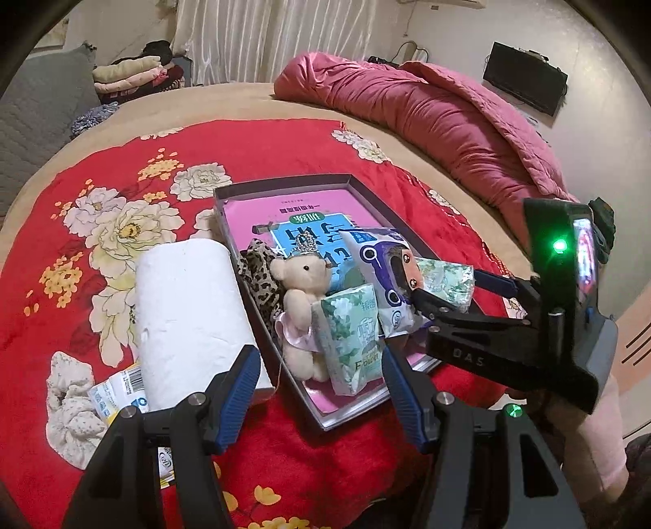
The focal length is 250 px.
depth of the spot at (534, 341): 100 millimetres.
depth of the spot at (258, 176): 397 millimetres.
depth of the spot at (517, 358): 98 millimetres.
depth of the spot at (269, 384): 146 millimetres.
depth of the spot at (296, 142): 511 millimetres.
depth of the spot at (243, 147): 452 millimetres.
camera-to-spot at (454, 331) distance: 137 millimetres.
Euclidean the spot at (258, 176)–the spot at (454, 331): 390 millimetres.
